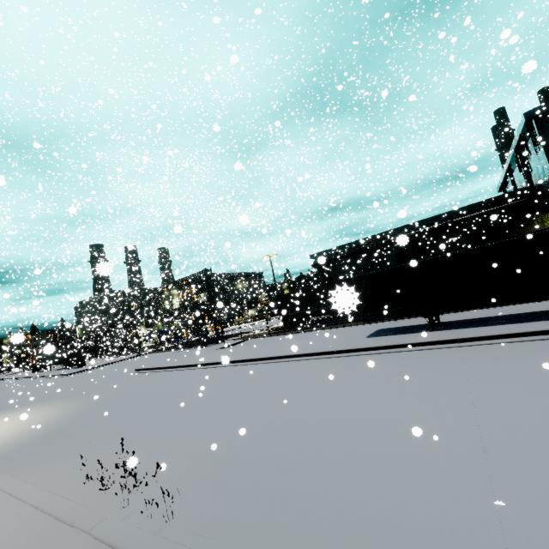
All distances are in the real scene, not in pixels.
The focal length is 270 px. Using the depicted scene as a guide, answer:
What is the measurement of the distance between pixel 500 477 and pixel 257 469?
161 inches

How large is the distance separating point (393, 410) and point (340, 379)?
11.1ft

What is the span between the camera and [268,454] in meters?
6.06

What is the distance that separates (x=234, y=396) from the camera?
427 inches

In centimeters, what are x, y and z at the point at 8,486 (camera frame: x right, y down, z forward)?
(-628, 501, 648)

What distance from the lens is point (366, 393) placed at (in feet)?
27.4

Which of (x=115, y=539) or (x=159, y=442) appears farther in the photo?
(x=159, y=442)

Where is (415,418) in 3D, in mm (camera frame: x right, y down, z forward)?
(3229, 3288, 6281)

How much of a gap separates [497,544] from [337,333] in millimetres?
18689

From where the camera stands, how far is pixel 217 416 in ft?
29.7

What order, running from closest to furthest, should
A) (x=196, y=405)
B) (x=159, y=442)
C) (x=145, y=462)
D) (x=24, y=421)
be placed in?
(x=145, y=462) → (x=159, y=442) → (x=196, y=405) → (x=24, y=421)

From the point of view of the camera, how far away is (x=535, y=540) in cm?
307

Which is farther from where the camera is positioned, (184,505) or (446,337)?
(446,337)

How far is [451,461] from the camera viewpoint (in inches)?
182

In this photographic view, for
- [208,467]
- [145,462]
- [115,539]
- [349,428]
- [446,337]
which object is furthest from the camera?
[446,337]

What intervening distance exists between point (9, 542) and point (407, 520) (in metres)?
6.27

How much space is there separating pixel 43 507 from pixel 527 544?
7.74m

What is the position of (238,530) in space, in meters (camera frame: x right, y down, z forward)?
(-0.53, 3.82, 4.09)

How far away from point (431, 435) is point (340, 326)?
62.5 feet

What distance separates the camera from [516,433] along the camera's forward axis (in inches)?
196

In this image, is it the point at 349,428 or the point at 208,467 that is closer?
the point at 208,467

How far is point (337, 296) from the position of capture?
45.6 inches

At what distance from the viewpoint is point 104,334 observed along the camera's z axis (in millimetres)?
64500
